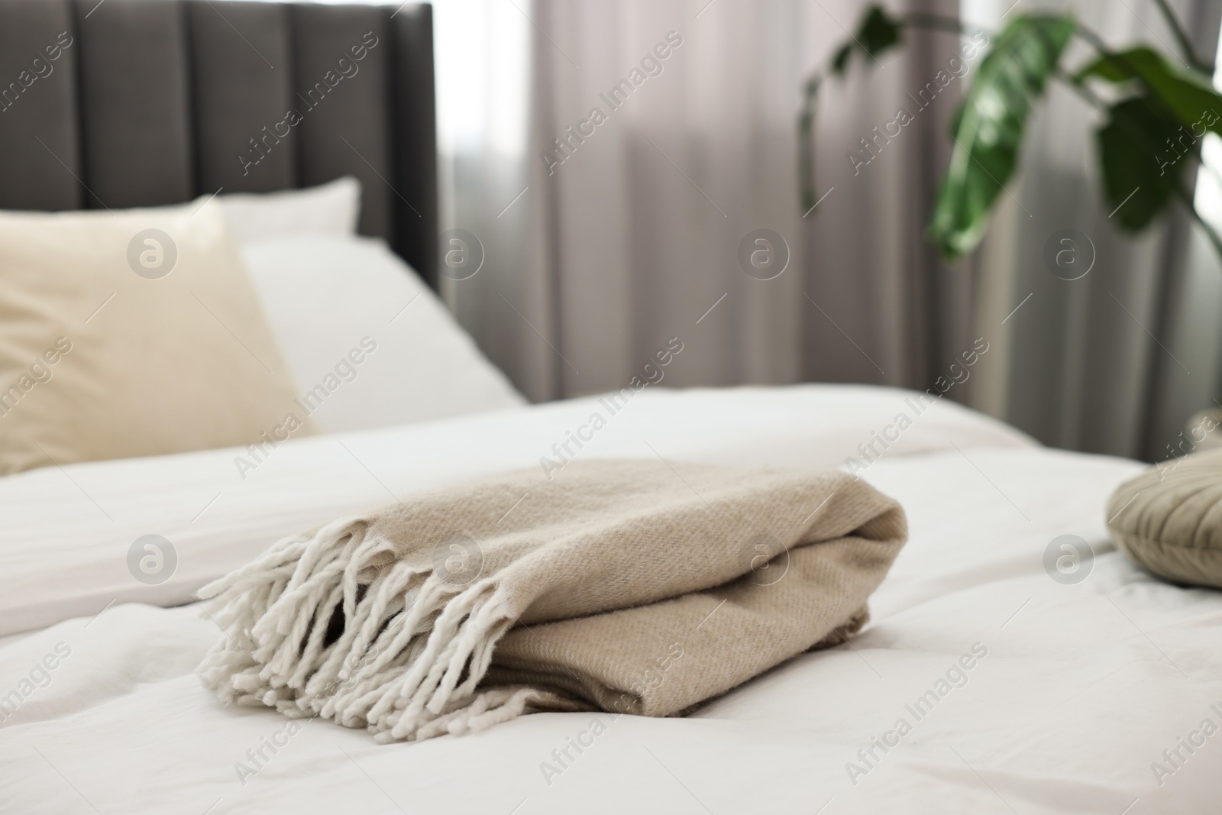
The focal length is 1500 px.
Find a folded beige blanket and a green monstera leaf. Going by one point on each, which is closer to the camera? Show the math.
Folded beige blanket: pixel (551, 598), depth ≈ 87.3 cm
Green monstera leaf: pixel (995, 127), depth ≈ 174.6 cm
Compare the depths: 87.3 < 174.6
Answer: folded beige blanket
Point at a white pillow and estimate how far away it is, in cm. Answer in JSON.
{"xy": [370, 335], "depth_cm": 144.7}
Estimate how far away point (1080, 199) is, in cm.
215.0
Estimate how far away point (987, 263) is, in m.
2.193
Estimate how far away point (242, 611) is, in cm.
88.0
